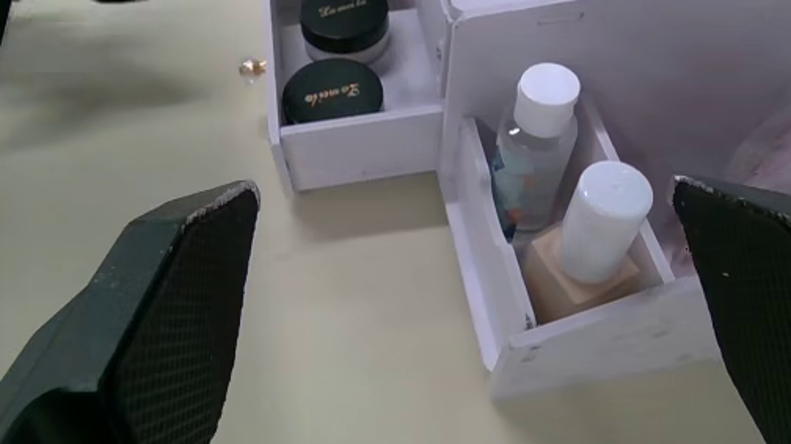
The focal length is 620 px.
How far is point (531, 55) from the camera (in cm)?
28.4
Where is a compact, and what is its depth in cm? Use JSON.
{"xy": [346, 13], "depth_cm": 38.4}
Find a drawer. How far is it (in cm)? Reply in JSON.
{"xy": [396, 140], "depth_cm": 33.5}
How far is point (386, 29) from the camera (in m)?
0.393
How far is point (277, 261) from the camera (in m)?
0.324
